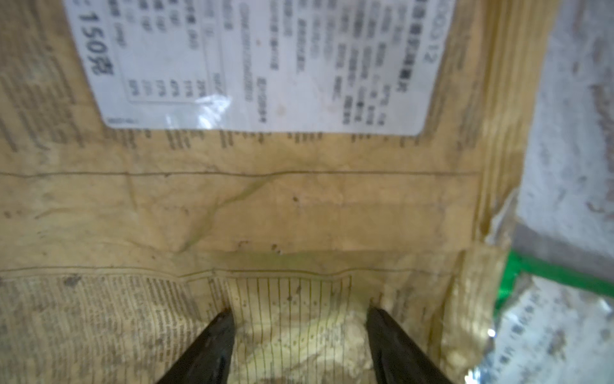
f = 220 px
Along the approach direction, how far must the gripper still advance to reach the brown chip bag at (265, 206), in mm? 7
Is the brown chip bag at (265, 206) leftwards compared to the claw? yes
